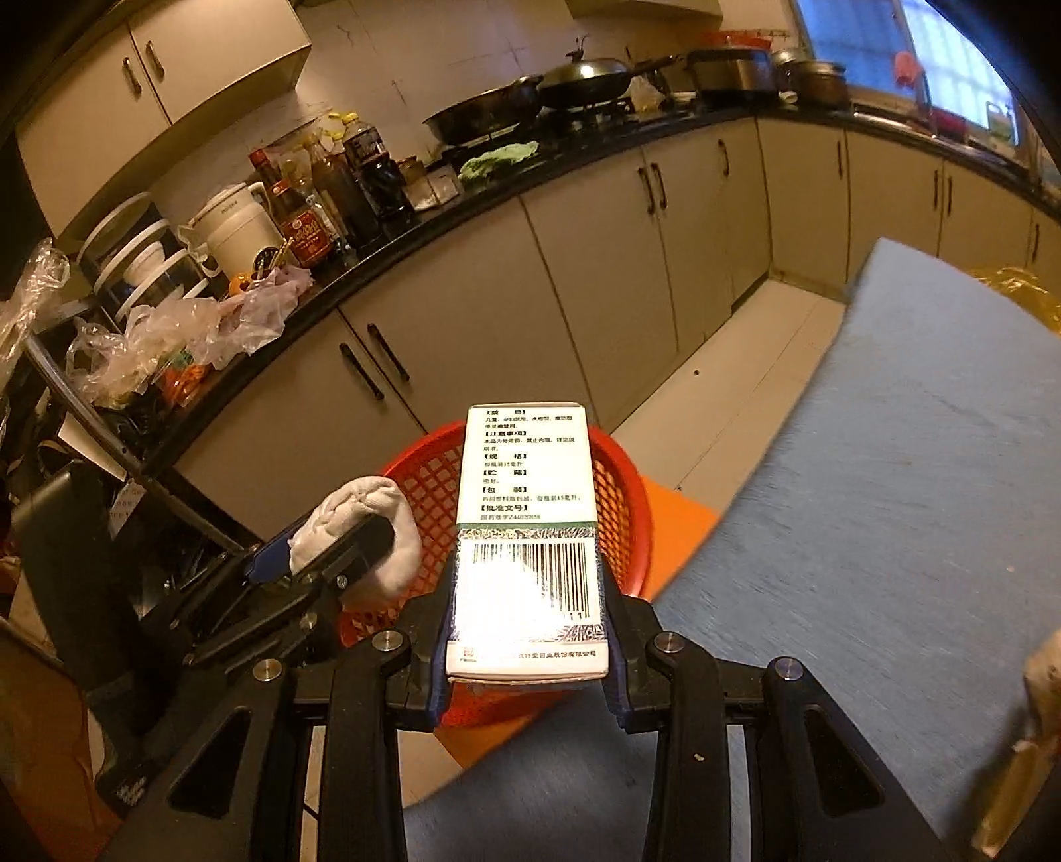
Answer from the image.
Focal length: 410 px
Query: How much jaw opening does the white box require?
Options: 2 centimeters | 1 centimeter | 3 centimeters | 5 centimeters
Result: 3 centimeters
